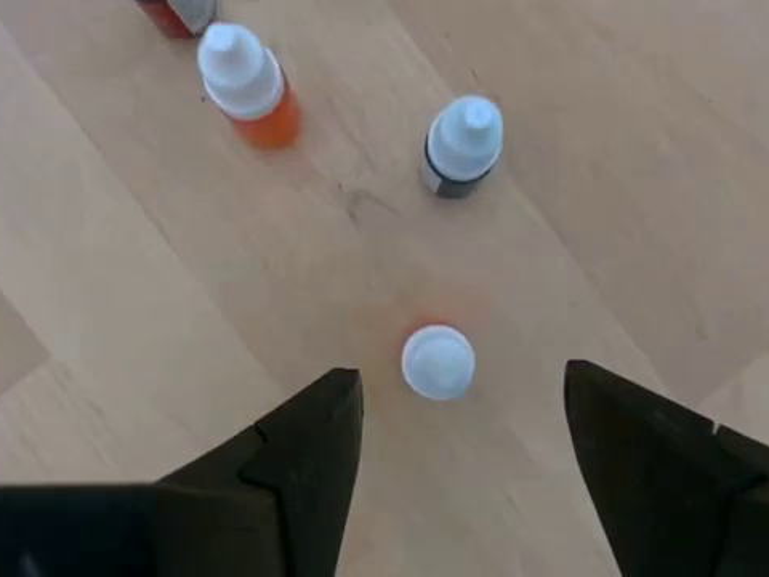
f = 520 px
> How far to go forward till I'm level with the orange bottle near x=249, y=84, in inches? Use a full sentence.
Looking down the gripper's axis, the fingertips are behind the orange bottle near x=249, y=84 by 1.0 inches.
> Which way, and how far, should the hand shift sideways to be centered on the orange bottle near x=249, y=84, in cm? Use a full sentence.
The lateral shift required before the jaws line up with the orange bottle near x=249, y=84 is 4.7 centimetres left.
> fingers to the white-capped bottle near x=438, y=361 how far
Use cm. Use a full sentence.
The distance separating the white-capped bottle near x=438, y=361 from the fingertips is 0.7 centimetres.
